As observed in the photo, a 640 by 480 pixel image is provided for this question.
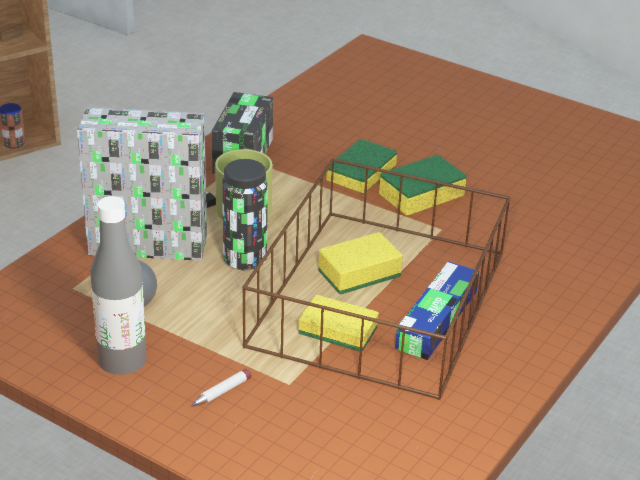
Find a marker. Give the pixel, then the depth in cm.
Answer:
(223,387), 151.8 cm

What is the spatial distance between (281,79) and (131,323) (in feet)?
9.142

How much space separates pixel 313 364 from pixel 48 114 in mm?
2433

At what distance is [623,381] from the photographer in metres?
3.013

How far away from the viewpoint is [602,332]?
165.6 centimetres

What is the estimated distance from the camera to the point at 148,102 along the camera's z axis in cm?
406.1

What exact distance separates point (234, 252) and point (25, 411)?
1328 millimetres

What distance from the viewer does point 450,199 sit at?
1.892m

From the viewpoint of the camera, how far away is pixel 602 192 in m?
1.928

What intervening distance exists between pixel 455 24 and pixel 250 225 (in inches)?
121.66

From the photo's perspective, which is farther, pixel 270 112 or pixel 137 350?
pixel 270 112

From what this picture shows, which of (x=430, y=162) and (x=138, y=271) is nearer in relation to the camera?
(x=138, y=271)

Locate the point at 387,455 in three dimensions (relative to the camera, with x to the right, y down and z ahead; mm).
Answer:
(77, 247, 1448)

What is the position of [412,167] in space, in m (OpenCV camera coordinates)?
(0.139, -0.109, 1.900)

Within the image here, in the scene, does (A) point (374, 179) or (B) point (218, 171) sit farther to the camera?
(A) point (374, 179)

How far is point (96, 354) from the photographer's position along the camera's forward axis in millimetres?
1578

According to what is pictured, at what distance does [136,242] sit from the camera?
1.733 metres

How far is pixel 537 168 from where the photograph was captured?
6.496 feet
